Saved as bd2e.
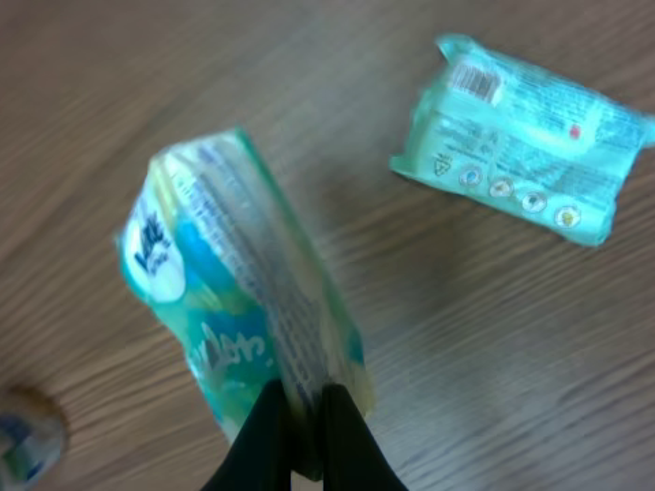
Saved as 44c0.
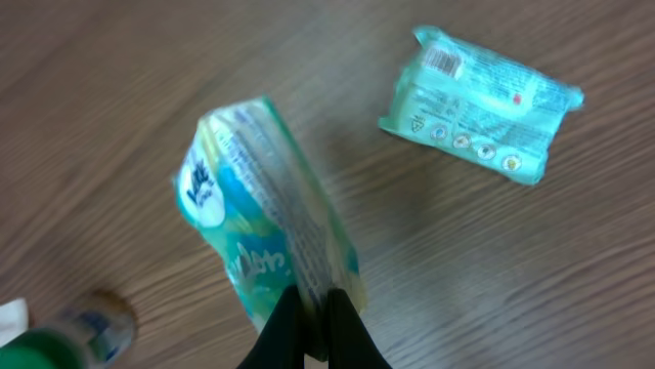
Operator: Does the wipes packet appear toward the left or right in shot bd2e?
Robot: Right.
